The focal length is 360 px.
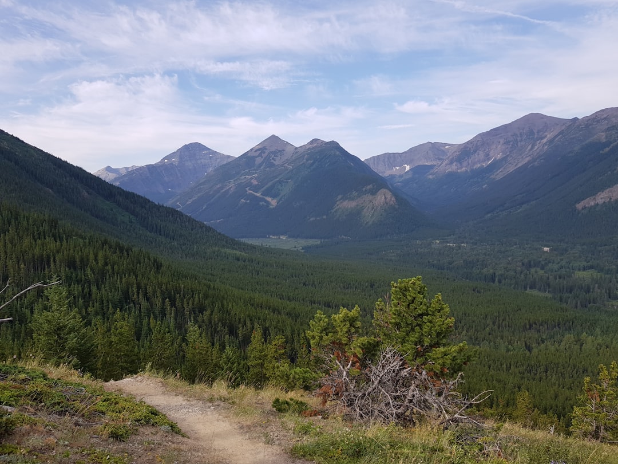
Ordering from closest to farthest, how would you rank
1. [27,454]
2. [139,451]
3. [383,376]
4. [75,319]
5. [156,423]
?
[27,454] < [139,451] < [156,423] < [383,376] < [75,319]

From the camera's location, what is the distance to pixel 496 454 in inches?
476

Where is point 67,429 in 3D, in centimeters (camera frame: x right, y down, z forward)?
(-723, 590, 1070)

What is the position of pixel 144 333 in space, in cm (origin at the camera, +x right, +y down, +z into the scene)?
(-3472, 2132, 7550)

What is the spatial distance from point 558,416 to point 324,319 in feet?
194

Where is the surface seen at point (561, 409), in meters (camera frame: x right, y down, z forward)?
(47.41, 33.23, 67.12)

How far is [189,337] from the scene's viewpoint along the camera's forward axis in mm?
66938

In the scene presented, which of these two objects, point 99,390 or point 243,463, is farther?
point 99,390

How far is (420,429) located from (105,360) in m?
39.9

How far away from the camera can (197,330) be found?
220 ft

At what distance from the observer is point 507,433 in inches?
704

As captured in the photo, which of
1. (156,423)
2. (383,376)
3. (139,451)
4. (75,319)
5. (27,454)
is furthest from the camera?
(75,319)

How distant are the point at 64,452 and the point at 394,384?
14117 mm

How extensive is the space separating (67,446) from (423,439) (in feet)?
37.4

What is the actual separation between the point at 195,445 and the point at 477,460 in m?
9.41

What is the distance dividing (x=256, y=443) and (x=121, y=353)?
1447 inches

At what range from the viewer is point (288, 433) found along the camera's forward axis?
46.6ft

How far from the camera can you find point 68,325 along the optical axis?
39000mm

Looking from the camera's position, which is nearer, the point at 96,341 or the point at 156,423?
the point at 156,423

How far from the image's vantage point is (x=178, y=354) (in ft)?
225

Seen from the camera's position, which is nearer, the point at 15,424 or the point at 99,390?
the point at 15,424

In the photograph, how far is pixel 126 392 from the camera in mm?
18266

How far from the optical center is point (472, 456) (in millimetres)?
11828
